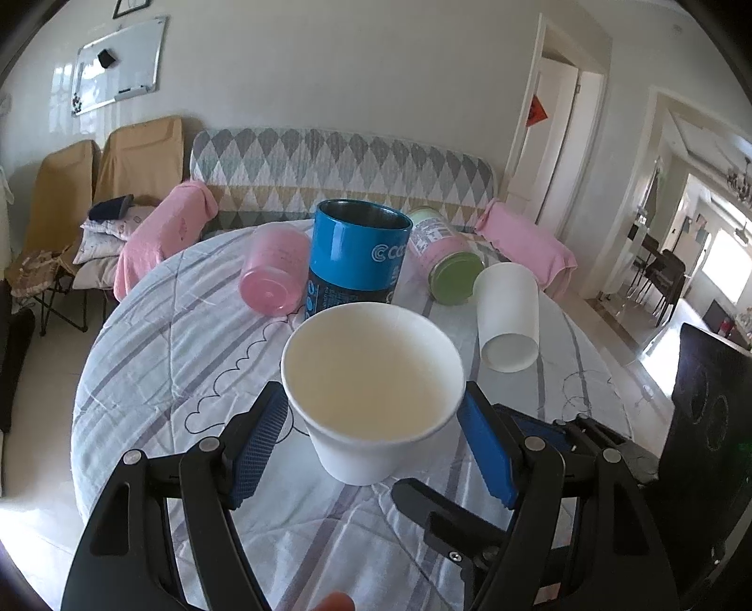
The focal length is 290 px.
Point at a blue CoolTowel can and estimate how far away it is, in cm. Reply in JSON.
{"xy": [356, 259], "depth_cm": 16.8}
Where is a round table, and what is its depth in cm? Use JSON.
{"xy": [140, 376], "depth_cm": 16.1}
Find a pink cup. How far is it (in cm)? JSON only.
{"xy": [275, 270], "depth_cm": 21.5}
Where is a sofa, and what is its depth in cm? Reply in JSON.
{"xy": [339, 164], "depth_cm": 114.7}
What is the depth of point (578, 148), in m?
1.693
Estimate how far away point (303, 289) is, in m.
0.232
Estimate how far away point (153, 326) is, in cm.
20.0
